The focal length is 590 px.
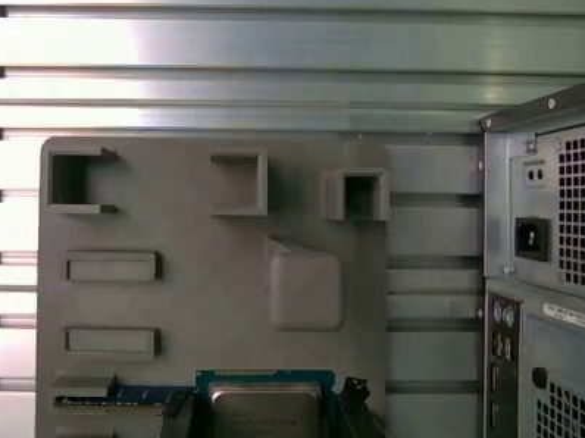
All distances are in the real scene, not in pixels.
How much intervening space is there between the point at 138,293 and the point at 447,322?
19.8 centimetres

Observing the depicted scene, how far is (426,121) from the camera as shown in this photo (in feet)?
1.264

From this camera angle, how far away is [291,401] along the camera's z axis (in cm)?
15.6

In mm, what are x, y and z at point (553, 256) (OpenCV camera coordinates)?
(140, 20, 331)

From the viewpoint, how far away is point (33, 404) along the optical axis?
0.359 m

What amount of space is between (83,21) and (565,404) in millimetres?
348

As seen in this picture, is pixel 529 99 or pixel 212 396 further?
pixel 529 99

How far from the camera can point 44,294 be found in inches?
13.89

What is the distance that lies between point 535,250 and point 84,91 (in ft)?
0.948

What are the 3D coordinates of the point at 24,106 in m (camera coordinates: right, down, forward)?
(-0.173, -0.073, 0.357)

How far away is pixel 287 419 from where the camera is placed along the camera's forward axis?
6.13 inches

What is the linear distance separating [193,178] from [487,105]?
0.644 ft

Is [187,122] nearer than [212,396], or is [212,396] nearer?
[212,396]

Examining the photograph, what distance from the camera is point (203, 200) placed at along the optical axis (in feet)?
1.192

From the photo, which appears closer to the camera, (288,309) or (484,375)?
(288,309)

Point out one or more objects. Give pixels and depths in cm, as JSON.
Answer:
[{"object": "grey fixture plate", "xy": [205, 266], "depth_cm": 36.4}]

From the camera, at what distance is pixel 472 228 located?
39.0cm

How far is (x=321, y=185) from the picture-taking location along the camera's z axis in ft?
1.217
